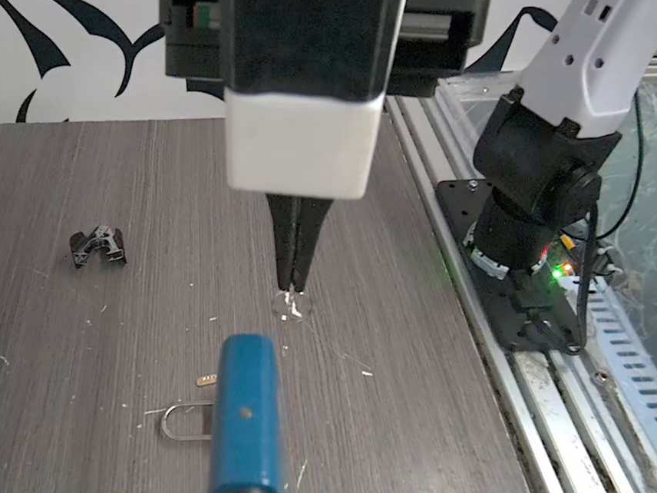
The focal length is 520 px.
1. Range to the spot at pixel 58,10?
Around 59.2 centimetres.
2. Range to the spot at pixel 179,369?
Around 40.0 centimetres.
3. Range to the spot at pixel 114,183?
Around 54.3 centimetres.
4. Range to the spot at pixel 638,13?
Around 36.6 centimetres.
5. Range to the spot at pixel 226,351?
Around 11.1 centimetres.
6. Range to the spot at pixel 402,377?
Around 42.6 centimetres.
